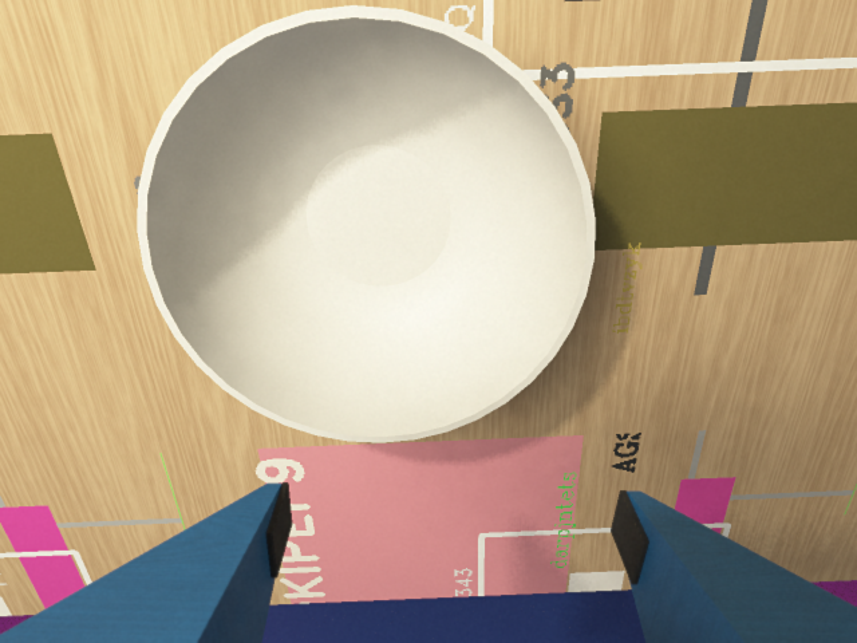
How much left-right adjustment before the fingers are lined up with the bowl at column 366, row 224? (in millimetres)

32 to the left

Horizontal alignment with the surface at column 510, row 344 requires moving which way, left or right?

right

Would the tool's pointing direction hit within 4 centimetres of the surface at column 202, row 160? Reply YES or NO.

NO

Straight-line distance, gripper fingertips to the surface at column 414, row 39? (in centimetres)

14.0

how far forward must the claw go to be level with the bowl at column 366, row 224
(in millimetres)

136

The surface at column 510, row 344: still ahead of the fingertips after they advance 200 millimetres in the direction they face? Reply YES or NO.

NO

